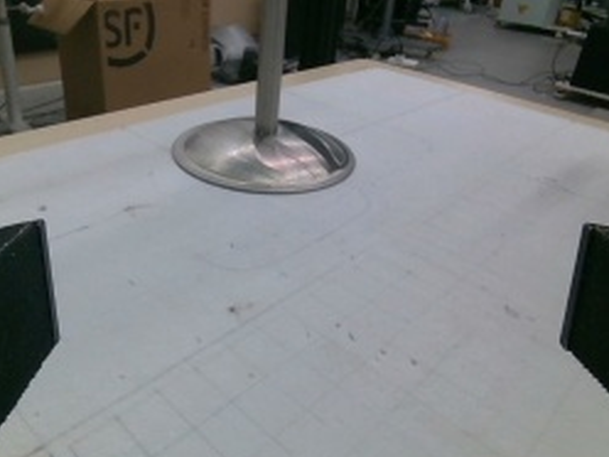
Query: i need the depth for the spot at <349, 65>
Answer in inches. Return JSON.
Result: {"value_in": 31.6}
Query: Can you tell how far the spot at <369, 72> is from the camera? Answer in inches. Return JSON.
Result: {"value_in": 27.9}
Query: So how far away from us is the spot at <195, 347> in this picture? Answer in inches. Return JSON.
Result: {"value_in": 9.5}
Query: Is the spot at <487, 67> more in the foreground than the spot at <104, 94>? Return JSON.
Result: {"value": false}
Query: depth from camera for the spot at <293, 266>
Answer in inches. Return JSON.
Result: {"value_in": 12.0}
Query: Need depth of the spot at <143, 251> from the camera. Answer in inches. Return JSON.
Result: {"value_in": 11.8}
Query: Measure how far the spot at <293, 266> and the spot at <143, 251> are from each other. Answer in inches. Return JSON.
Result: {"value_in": 3.4}
